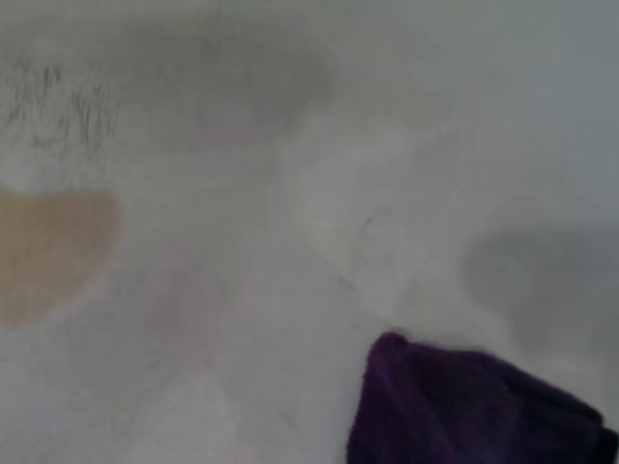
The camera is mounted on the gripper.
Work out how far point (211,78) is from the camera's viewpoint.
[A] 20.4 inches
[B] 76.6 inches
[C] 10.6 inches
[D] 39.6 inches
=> C
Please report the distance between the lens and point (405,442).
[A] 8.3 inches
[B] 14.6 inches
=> A
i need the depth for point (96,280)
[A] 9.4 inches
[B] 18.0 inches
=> A
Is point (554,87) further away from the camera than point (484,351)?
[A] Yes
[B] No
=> A
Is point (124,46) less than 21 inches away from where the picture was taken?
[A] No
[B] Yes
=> B
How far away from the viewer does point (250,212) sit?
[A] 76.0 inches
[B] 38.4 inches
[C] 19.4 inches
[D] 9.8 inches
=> D
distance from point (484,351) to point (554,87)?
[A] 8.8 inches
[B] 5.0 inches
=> B
